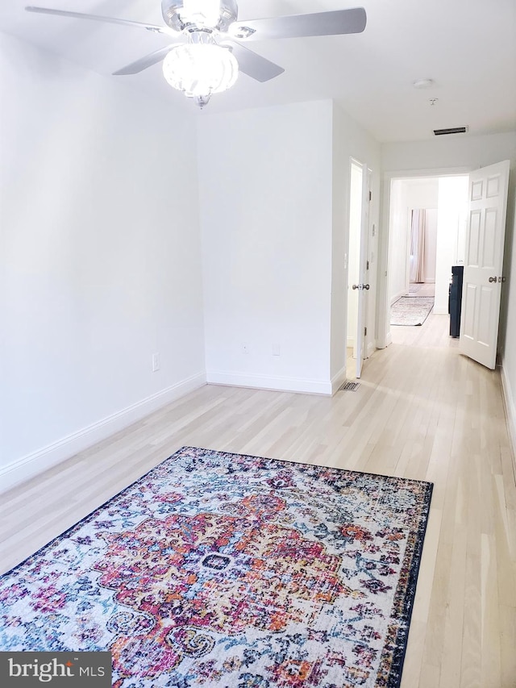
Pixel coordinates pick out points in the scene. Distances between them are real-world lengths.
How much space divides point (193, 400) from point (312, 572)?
8.40 ft

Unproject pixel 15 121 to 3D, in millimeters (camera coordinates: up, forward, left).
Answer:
(1237, 2807, 1346)

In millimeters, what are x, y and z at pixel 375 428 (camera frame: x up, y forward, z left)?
(-631, 3762, -874)

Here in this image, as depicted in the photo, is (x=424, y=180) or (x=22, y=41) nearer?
(x=22, y=41)

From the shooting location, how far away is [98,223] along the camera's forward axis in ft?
11.4

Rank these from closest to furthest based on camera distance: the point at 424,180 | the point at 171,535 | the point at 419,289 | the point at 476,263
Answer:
the point at 171,535 < the point at 476,263 < the point at 424,180 < the point at 419,289

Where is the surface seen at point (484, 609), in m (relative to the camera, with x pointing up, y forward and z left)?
(-1.01, 1.92, -0.86)

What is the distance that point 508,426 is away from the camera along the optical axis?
369 centimetres

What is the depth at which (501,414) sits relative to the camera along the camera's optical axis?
13.1 ft

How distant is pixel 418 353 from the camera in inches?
244

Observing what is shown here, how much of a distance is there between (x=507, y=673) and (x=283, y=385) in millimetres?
3239

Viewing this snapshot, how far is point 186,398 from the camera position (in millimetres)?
4590

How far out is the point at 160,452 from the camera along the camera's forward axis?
134 inches

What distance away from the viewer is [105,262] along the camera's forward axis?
3553 millimetres

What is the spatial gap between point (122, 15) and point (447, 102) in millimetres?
2805

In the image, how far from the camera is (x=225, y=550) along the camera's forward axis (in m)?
2.30

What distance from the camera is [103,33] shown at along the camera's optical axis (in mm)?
2707

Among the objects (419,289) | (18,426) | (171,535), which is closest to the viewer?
(171,535)

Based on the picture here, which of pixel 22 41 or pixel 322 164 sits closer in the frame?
pixel 22 41

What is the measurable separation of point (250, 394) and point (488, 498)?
2.41 m

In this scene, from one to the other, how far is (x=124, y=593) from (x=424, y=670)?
1144 millimetres

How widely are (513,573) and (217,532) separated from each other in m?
1.31

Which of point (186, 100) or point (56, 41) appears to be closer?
point (56, 41)
